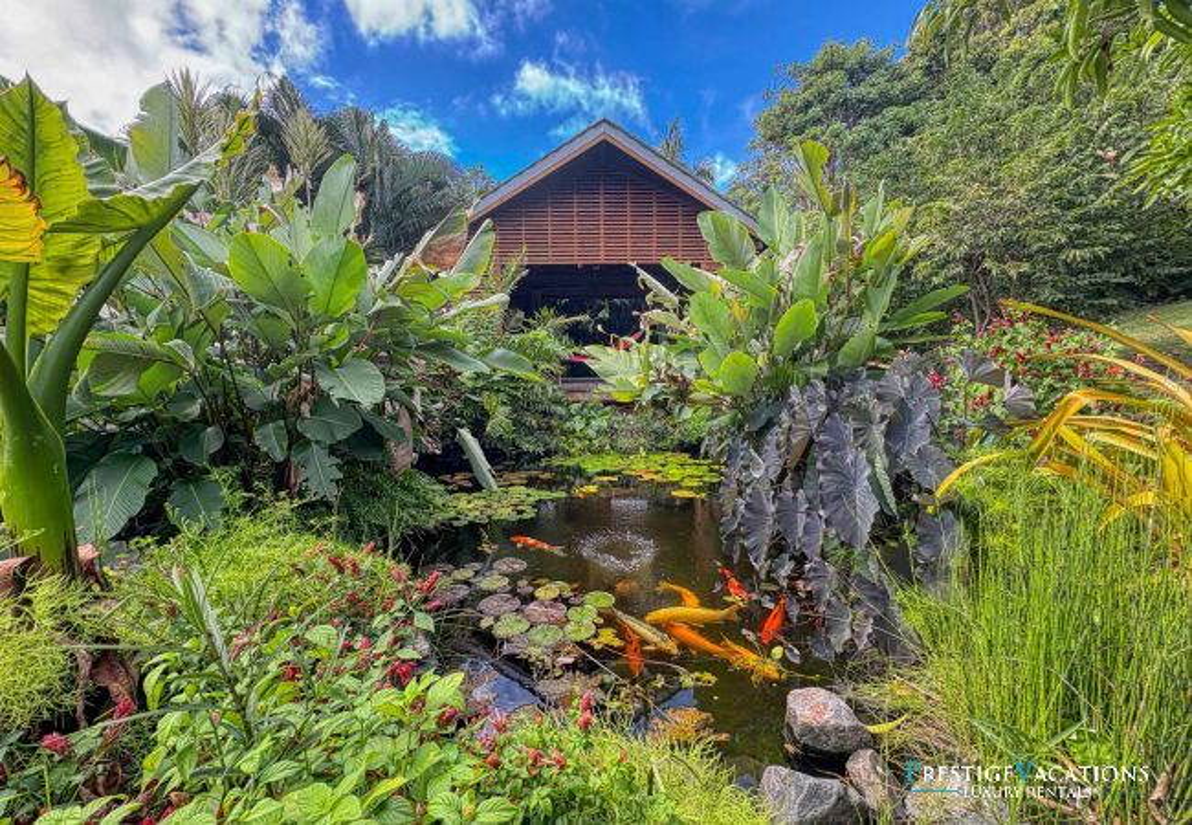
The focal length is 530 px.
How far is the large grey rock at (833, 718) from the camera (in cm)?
171.8
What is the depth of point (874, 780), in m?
1.550
